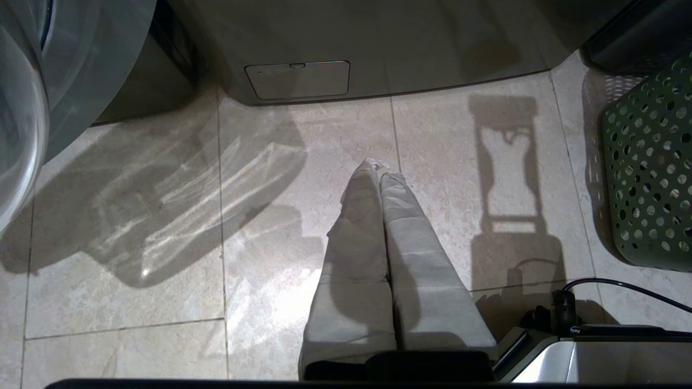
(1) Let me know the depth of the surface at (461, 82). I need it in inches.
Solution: 26.2 inches.
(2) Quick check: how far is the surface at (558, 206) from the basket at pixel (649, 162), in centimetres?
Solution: 14.9 centimetres.
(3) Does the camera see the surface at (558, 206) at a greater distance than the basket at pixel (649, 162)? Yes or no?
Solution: Yes.
